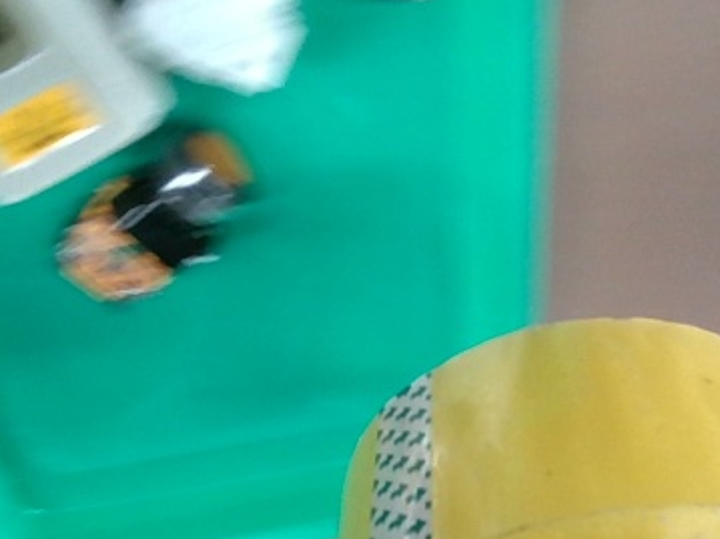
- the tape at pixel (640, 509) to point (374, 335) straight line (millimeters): 241
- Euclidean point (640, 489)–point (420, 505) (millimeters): 35
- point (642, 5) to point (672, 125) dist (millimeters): 51
